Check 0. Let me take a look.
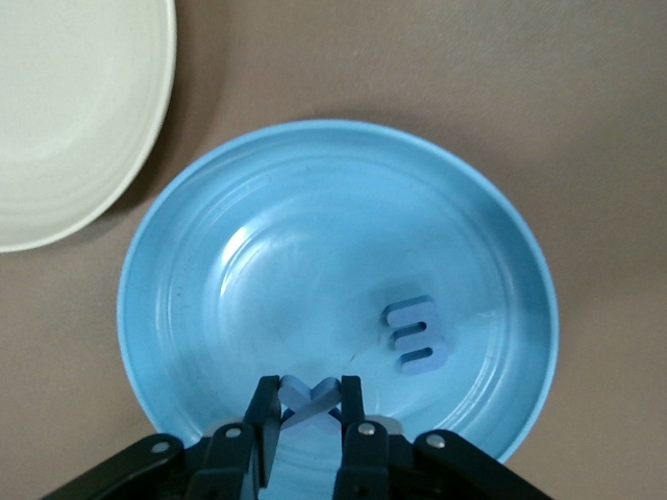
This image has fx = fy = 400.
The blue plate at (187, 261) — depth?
19.6 cm
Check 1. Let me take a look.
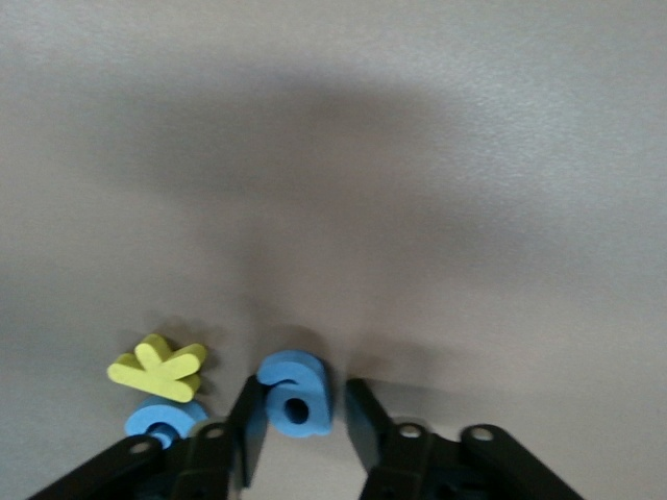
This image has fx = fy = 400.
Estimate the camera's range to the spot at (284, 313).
14.5 cm
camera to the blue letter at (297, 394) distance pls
14.2 cm
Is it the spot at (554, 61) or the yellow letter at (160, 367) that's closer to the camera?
The spot at (554, 61)
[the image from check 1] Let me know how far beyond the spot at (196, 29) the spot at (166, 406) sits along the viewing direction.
3.3 cm
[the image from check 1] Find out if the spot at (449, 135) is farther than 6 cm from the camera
Yes
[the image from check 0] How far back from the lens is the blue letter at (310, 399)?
14.8 cm
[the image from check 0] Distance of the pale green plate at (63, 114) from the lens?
19.0 cm
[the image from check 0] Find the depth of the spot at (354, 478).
8.9 cm
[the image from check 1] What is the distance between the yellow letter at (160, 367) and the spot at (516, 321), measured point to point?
12.9 cm
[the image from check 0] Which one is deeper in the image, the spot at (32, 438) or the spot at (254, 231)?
The spot at (32, 438)
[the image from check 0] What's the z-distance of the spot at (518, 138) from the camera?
17.7 cm
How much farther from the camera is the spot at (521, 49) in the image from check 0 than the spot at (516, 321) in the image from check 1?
3.0 cm
